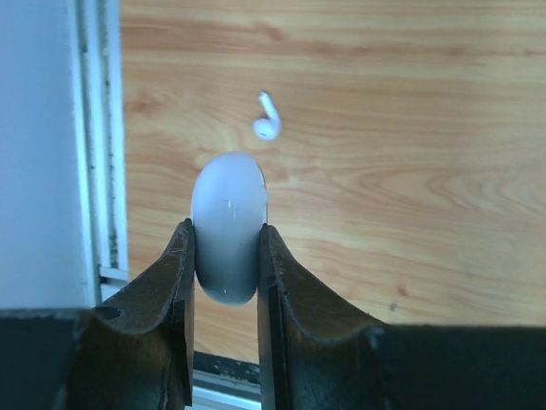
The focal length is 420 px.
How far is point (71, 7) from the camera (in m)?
0.328
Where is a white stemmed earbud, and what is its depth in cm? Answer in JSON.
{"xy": [268, 125], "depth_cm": 28.3}
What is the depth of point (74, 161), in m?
0.374
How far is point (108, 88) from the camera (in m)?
0.333
